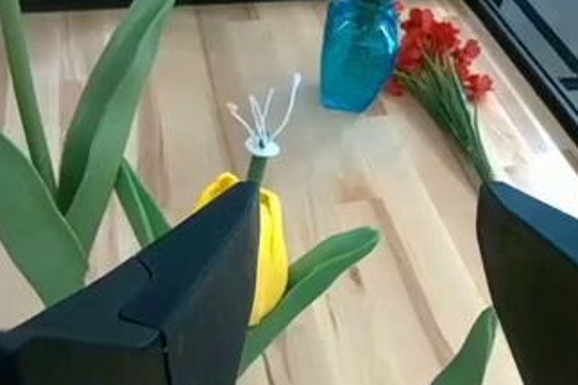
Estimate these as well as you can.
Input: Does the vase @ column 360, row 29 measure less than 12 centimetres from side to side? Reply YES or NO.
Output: YES
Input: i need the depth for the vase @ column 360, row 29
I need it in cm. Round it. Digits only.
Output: 51
